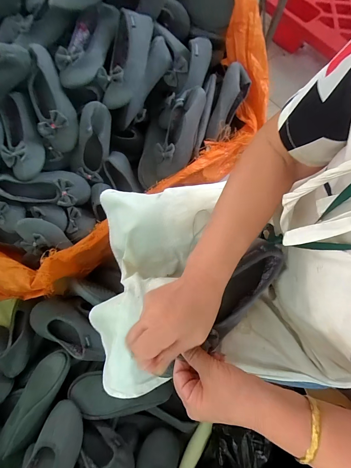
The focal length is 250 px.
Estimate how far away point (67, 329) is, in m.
0.607
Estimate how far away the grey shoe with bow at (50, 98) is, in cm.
63.2
